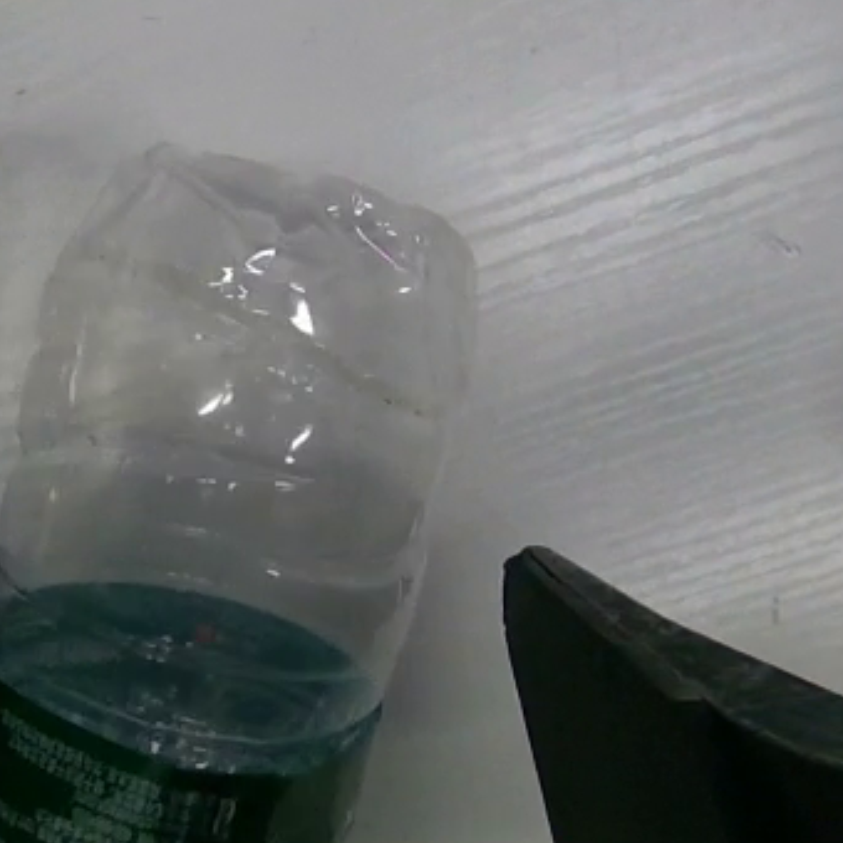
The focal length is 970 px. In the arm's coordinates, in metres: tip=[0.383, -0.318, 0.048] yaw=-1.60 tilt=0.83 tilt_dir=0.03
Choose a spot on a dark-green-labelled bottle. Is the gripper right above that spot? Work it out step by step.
Dark-green-labelled bottle: at (189, 665)
Spot straight below the gripper: (256, 542)
Error right in the picture: about -0.005 m
Error up in the picture: about -0.009 m
Picture right, in the arm's axes = (cos(yaw), sin(yaw)) = (cos(-1.60), sin(-1.60)) = (-0.029, -1.000)
Picture up, in the arm's axes = (-sin(yaw), cos(yaw)) = (1.000, -0.029)
Move = error right * picture right + error up * picture up = -0.005 * (-0.029, -1.000) + (-0.009) * (1.000, -0.029) = (-0.009, 0.005) m
Target = tip + move = (0.383, -0.318) + (-0.009, 0.005) = (0.374, -0.313) m
Length of the move = sqrt((-0.009)^2 + 0.005^2) = 0.010 m
Lined up (within 0.02 m)? 0.010 < 0.02, so yes
